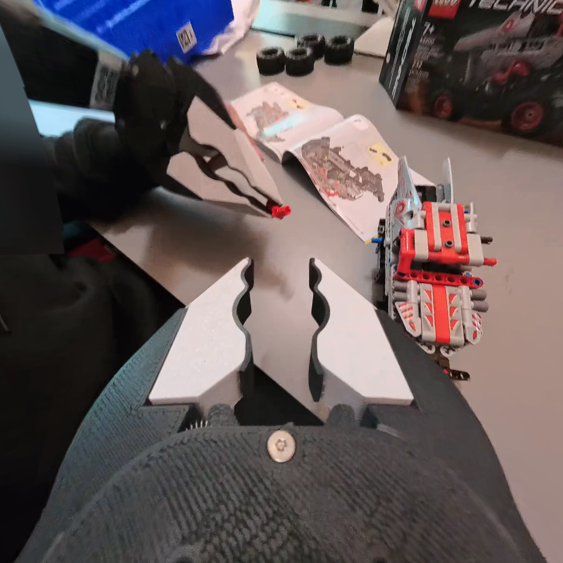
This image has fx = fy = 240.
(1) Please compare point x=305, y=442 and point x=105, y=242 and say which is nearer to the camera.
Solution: Point x=305, y=442
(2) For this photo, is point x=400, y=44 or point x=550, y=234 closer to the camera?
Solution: Point x=550, y=234
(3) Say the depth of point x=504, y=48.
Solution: 268 millimeters
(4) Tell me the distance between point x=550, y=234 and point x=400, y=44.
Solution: 329 millimeters
